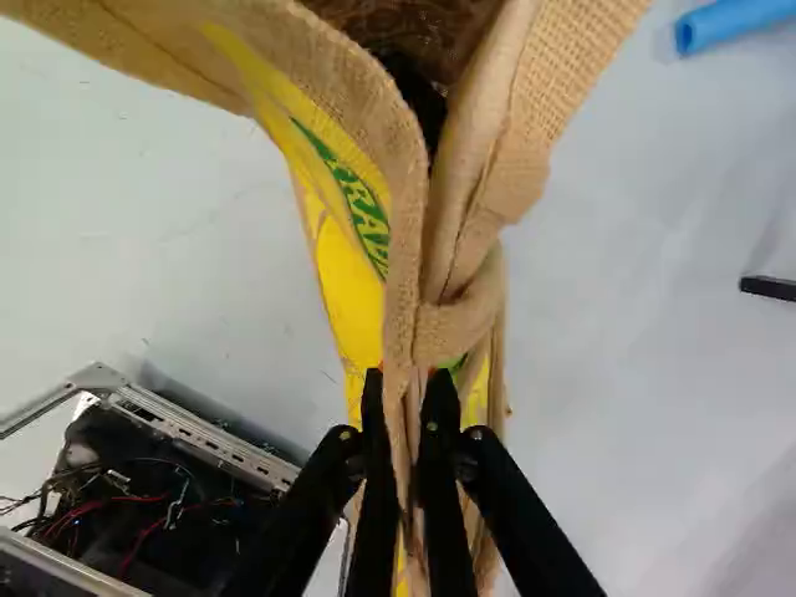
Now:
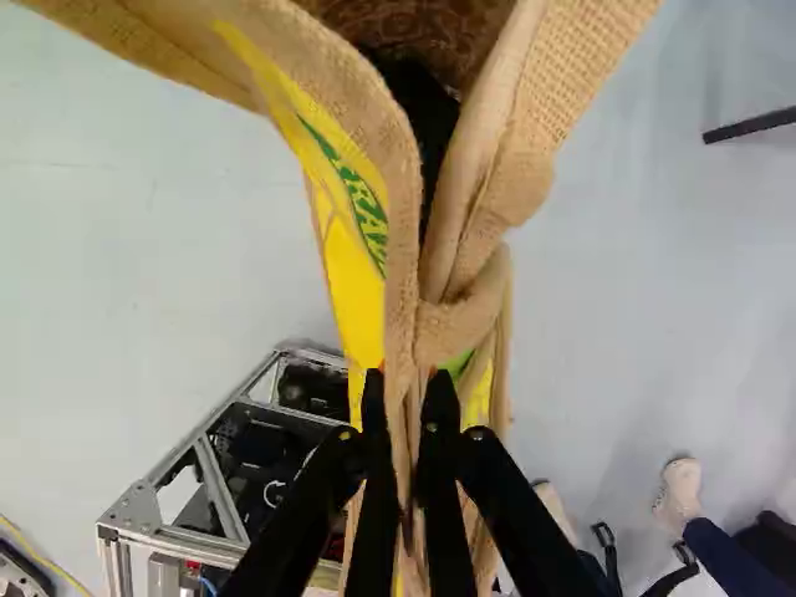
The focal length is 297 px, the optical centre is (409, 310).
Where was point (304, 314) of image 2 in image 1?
[153, 330]
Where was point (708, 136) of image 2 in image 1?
[747, 282]
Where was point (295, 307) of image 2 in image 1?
[142, 317]
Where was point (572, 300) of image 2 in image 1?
[524, 419]
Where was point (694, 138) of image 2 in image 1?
[730, 278]
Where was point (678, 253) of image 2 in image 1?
[661, 401]
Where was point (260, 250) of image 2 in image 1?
[107, 218]
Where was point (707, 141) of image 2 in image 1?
[744, 288]
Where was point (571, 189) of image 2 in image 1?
[570, 288]
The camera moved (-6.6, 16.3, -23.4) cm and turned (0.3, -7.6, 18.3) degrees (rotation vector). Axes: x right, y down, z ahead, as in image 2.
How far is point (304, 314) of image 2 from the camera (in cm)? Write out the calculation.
Same point in image 1: (153, 330)
Lens distortion: small
Without the rotation = (153, 330) rotated by (-0.3, 7.6, -18.3) degrees = (231, 396)
Shift in y = 396 - 314 = 82 px
Pixels from centre = 396 - 310 = 86 px
Depth = (focal length * move down - pixels from centre * move ahead) / shift = (297 * 16.3 - 86 * (-23.4)) / 82 = (4841.1 - (-2012.4)) / 82 = 6853.5 / 82 = 83.6 cm
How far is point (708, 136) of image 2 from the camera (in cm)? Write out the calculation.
Same point in image 1: (747, 282)
Lens distortion: too large to triangulate
Depth ≈ 69.4 cm
